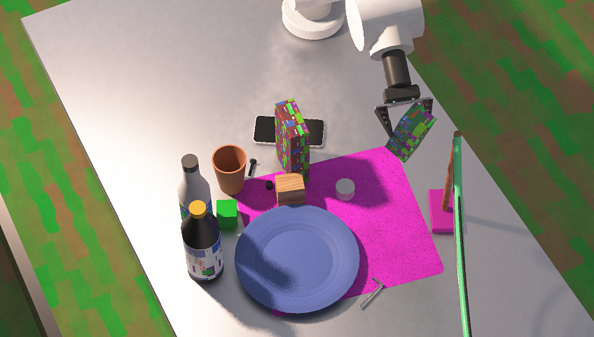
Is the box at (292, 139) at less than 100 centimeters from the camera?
No

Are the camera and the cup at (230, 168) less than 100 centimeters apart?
No

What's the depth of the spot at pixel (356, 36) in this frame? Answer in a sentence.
The camera is 214 centimeters from the spot at pixel (356, 36).

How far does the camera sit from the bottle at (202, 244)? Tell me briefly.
Looks like 215 centimeters.

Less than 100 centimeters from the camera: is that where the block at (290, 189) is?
No

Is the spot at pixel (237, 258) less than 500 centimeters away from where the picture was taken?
Yes

